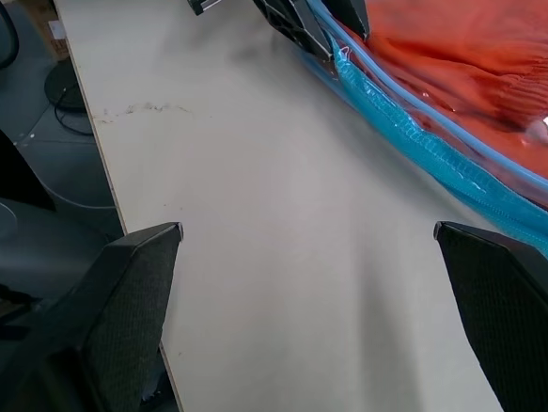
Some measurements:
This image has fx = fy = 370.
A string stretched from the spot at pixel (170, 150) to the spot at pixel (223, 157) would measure 3.0 cm.
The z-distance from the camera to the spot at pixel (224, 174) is 19.2 cm.
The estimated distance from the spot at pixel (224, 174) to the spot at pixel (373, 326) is 10.2 cm.
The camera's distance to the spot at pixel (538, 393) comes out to 6.3 cm.
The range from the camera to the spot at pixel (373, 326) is 14.6 cm.
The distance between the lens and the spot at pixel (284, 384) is 13.5 cm.
